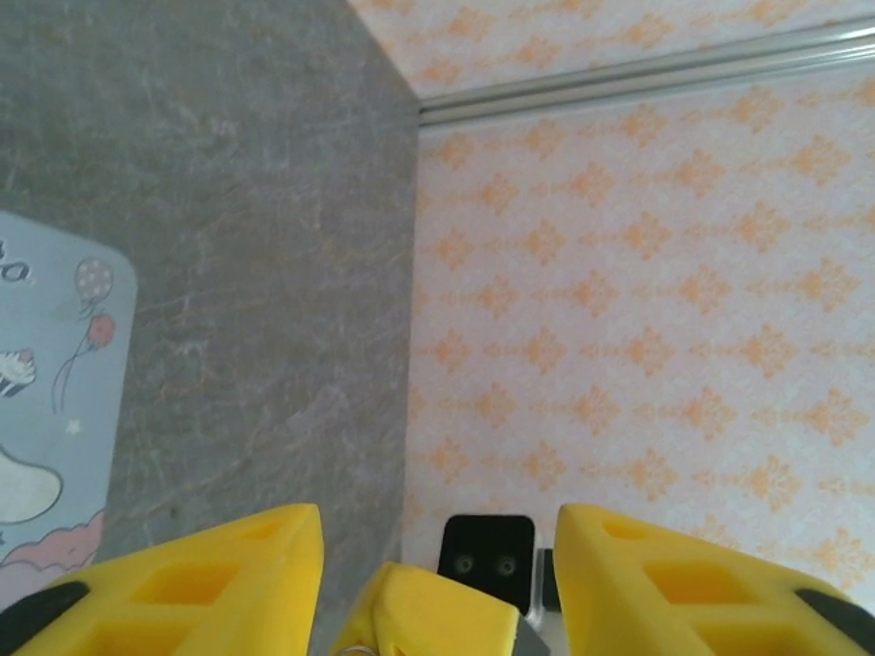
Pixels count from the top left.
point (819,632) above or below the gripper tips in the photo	Below.
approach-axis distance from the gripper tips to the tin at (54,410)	8.7 cm.
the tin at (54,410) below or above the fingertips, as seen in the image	Above.
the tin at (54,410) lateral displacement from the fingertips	Left by 13.7 cm.
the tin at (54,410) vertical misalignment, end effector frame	Down by 3.7 cm.
